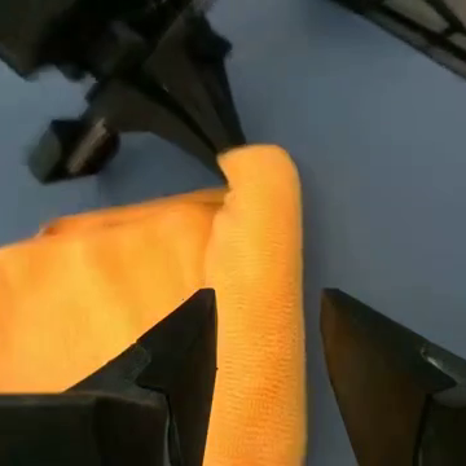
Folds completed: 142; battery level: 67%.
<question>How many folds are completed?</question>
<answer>142 folds</answer>
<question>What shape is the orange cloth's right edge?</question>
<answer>It is a long, rounded fold, like a tube.</answer>
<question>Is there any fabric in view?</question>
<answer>Yes, there is.</answer>
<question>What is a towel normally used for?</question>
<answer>It is normally used for drying or wiping things.</answer>
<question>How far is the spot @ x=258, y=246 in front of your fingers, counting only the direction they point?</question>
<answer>8.3 cm</answer>
